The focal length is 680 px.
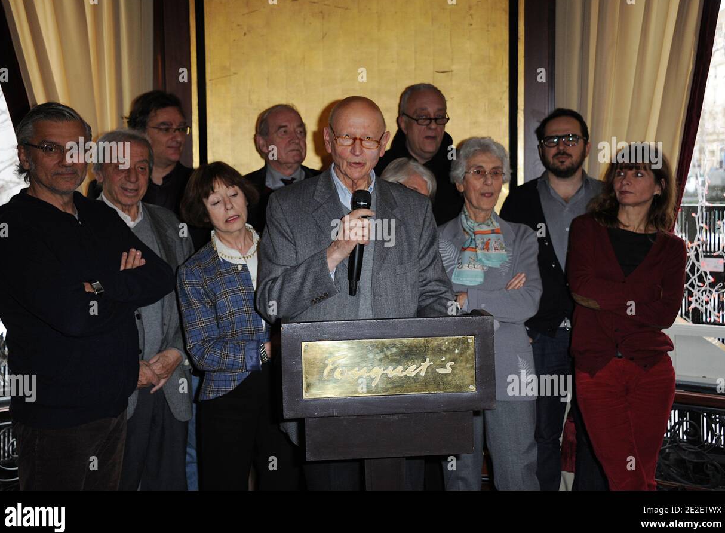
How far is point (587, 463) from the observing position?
3.27 meters

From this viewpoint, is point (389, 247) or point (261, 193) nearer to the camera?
point (389, 247)

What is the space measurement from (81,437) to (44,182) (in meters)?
0.95

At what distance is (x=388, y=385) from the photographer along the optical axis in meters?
1.59

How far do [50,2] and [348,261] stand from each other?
2559 mm

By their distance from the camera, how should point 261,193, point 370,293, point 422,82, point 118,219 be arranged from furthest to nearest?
point 422,82
point 261,193
point 118,219
point 370,293

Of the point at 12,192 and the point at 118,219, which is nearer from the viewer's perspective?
the point at 118,219

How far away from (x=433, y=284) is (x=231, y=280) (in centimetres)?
92

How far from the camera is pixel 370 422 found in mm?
1631

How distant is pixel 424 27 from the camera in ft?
13.7

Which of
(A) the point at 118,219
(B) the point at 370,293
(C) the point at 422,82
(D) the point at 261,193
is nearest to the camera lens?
(B) the point at 370,293

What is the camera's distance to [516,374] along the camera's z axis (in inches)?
114

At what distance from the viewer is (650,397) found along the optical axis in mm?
2962

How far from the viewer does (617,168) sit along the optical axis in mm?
3117

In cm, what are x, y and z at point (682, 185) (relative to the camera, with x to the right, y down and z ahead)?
(169, -43, 359)

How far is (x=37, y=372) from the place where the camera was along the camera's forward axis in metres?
2.46

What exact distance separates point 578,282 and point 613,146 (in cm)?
120

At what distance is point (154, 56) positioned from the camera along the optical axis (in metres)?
4.09

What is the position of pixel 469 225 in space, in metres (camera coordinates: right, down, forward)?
(0.48, -0.18, 3.05)

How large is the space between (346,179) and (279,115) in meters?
1.47

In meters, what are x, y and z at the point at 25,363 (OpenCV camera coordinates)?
(-1.21, 0.35, 2.47)

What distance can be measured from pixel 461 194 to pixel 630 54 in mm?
1314

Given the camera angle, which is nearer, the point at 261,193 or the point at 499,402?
the point at 499,402
